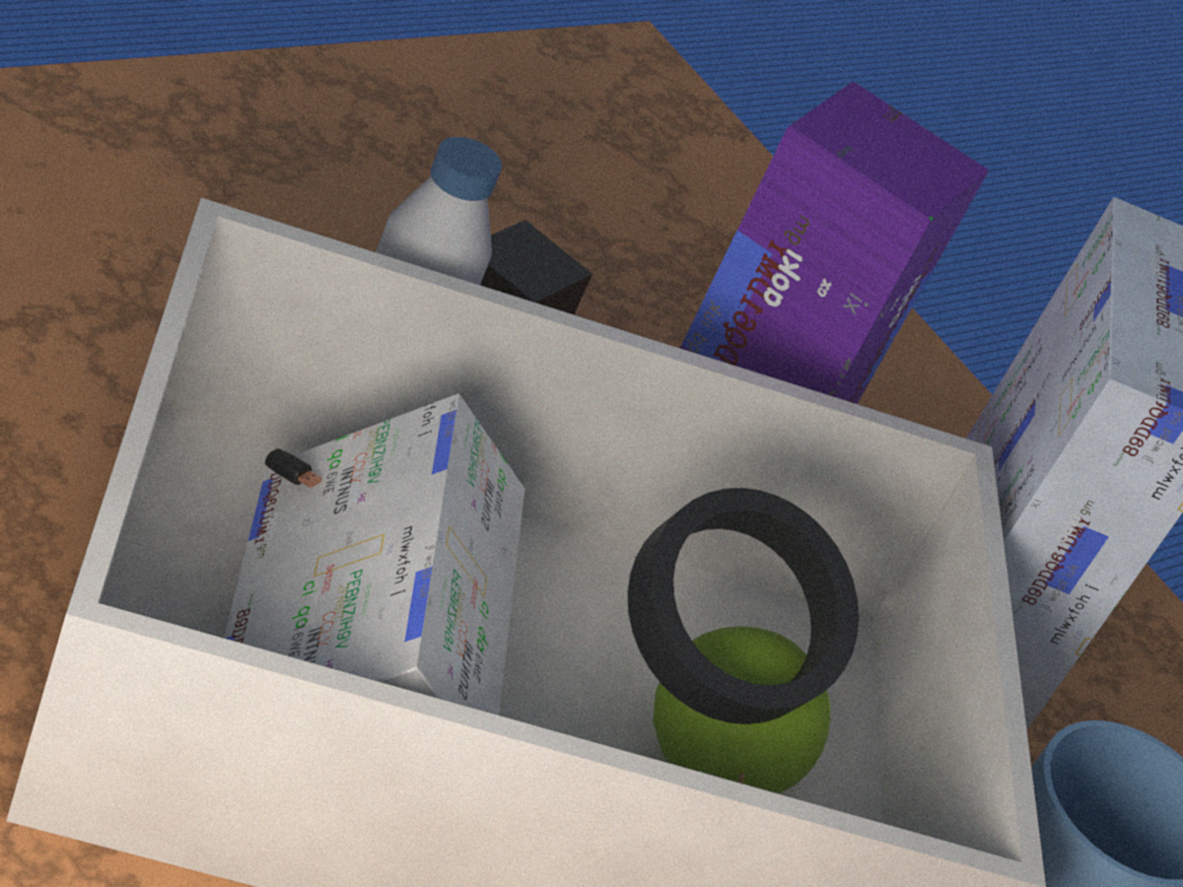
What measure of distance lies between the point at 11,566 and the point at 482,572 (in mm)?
205

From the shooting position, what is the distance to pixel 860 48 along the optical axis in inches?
138.88

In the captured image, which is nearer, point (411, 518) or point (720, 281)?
point (411, 518)

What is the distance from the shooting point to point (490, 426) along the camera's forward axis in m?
1.072

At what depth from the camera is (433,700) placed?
84.0cm

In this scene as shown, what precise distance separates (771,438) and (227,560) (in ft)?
0.836

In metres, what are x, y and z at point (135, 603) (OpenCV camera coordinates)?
(-0.195, 0.068, 0.984)

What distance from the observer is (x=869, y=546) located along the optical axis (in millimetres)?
1108

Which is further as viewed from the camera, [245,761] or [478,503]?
[478,503]

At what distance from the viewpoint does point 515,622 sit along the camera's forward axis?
3.457 ft

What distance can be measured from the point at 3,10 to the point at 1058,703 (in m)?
2.053

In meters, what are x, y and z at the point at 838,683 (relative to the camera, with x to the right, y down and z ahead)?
(0.118, 0.114, 1.098)

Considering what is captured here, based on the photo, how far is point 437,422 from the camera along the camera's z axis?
972 mm

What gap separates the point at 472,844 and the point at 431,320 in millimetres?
261

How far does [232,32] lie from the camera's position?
2.976 m

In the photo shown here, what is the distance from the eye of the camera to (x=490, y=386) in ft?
3.467

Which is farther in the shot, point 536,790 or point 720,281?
point 720,281
